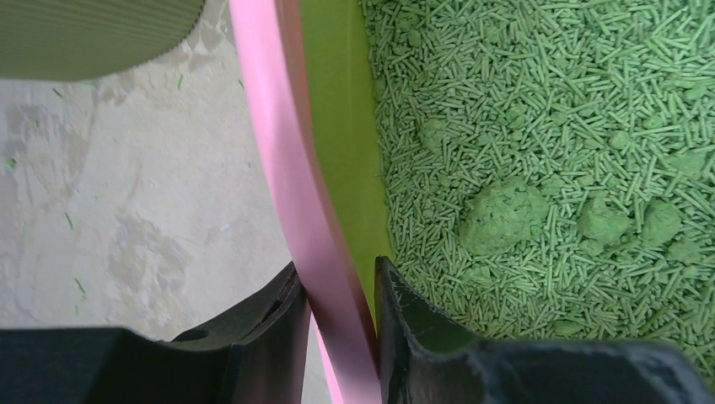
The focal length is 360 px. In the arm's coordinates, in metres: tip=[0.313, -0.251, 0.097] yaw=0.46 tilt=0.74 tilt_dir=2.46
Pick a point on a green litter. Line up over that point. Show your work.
Green litter: at (545, 111)
Spot straight below the gripper: (383, 234)
Offset right in the image ≈ 0.077 m
Offset up in the image ≈ 0.066 m
Image right, in the arm's axes = (cos(yaw), sin(yaw)) = (cos(0.46), sin(0.46)) = (0.896, 0.444)
Image up, in the arm's axes = (-sin(yaw), cos(yaw)) = (-0.444, 0.896)
Move = offset right × image right + offset up × image up = 0.077 × (0.896, 0.444) + 0.066 × (-0.444, 0.896) = (0.040, 0.093) m
Target = tip + move = (0.313, -0.251) + (0.040, 0.093) = (0.353, -0.158) m
Length of the move = √(0.040² + 0.093²) = 0.101 m
Lined up before the move (within 0.02 m)? 0.101 ≥ 0.02, so no
